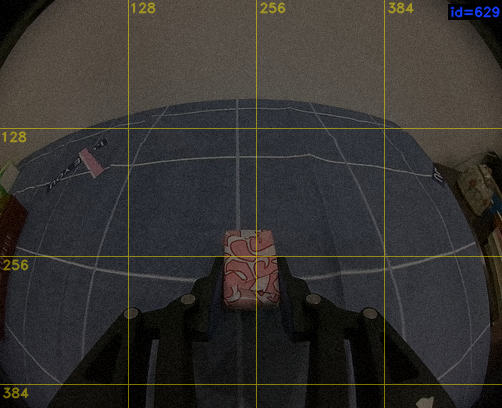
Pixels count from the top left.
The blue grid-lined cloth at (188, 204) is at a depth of 16 cm.
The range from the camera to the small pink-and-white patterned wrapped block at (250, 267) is 11 cm.
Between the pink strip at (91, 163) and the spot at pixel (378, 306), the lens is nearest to the spot at pixel (378, 306).
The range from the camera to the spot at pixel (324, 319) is 6 cm.
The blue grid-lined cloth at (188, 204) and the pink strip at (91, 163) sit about 19 cm from each other.
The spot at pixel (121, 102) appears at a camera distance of 27 cm.
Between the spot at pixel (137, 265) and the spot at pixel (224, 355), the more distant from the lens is the spot at pixel (137, 265).
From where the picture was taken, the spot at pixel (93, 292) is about 11 cm away.
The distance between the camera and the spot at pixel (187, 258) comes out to 13 cm.
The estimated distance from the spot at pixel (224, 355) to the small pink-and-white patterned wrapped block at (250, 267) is 6 cm.
